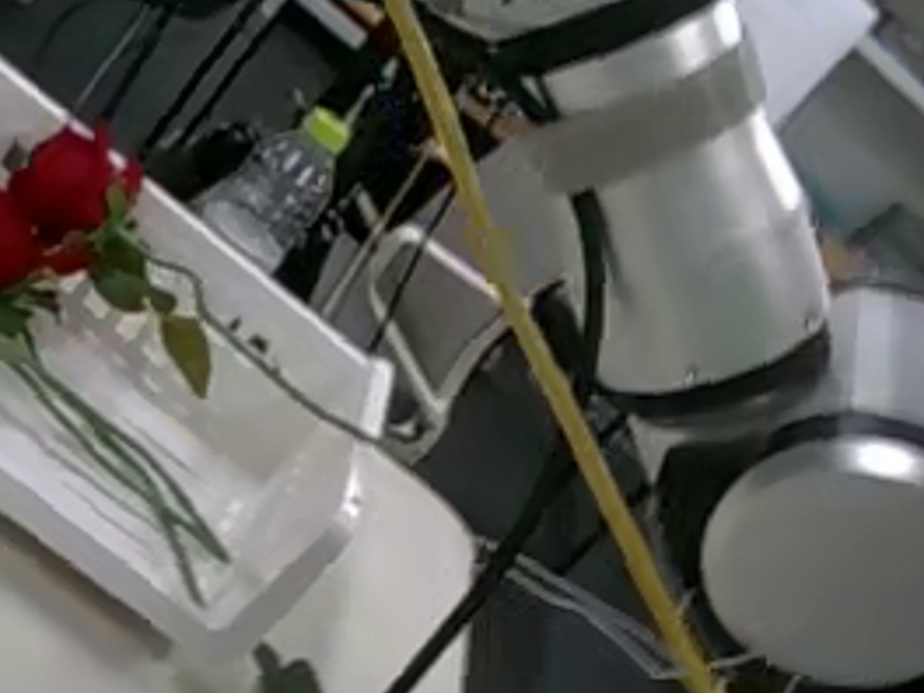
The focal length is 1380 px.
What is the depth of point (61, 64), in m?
3.36
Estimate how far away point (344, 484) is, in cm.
75.0
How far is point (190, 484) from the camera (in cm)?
86.8
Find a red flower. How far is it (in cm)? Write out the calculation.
Location: (64, 190)
Edge pixels: (30, 219), (110, 152)
Size in pixels = sqrt((110 - 30)**2 + (219 - 152)**2) = 104 px
Real size ~ 6.4 cm
Depth = focal length * real size / size in pixels = 1380 * 6.4 / 104 = 84.9 cm
